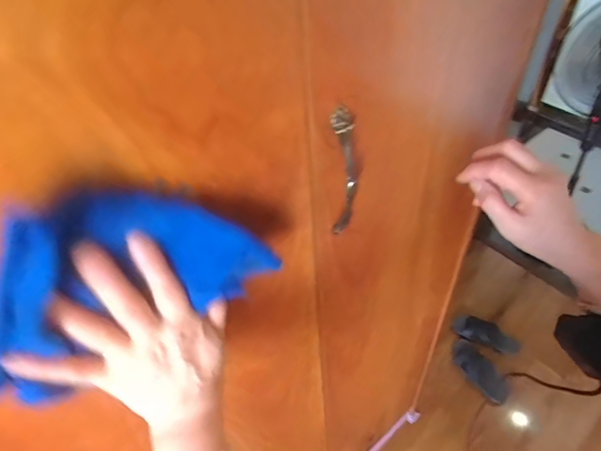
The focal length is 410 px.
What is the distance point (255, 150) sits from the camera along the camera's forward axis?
314 mm

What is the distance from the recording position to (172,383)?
32.4cm

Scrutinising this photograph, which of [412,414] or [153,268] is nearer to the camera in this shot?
[153,268]

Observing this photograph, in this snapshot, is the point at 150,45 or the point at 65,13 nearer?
the point at 65,13

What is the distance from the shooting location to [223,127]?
0.29 m

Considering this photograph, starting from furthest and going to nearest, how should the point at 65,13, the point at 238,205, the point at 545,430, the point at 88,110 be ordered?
1. the point at 545,430
2. the point at 238,205
3. the point at 88,110
4. the point at 65,13

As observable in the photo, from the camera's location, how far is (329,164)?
0.38 metres

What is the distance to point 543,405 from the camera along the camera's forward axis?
1373 millimetres

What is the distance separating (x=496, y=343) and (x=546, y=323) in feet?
0.74

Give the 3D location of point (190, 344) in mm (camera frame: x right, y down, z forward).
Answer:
(-82, 90, 319)

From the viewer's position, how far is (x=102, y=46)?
217mm

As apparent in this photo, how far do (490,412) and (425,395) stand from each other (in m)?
0.24

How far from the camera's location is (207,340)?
0.33m

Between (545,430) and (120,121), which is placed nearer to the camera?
(120,121)

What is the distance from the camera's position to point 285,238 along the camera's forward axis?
1.311 feet

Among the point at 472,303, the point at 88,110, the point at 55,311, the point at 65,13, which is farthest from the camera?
the point at 472,303

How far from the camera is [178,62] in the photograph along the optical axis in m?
0.24

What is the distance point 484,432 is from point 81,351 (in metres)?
1.45

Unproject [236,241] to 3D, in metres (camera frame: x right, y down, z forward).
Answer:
(-0.047, 0.012, 0.310)

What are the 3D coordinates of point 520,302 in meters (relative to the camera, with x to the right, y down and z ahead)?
(0.907, 0.318, 1.613)

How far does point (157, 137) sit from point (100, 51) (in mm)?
56

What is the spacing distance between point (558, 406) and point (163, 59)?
1.66 m

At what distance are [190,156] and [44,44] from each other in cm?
10.0
